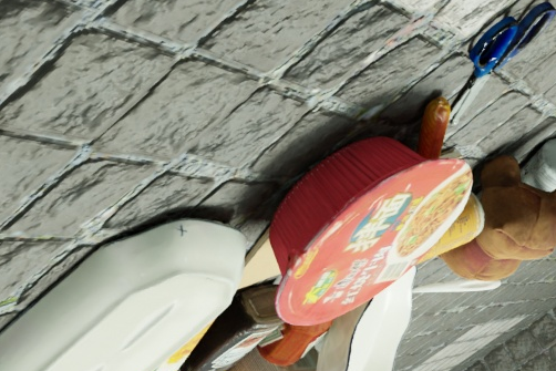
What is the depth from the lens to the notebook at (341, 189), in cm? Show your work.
Edges: (239, 285), (454, 160)
Real size across the line of sight: about 23.0 cm
Size in pixels = sqrt((454 - 239)^2 + (285 - 160)^2) = 249 px
Focal length: about 1020 px
Depth = focal length * real size / size in pixels = 1020 * 23.0 / 249 = 94.2 cm
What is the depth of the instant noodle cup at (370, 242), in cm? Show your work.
Edges: (283, 321), (465, 160)
Real size across the line of sight: about 19.6 cm
Size in pixels = sqrt((465 - 283)^2 + (321 - 160)^2) = 243 px
Depth = focal length * real size / size in pixels = 1020 * 19.6 / 243 = 82.3 cm
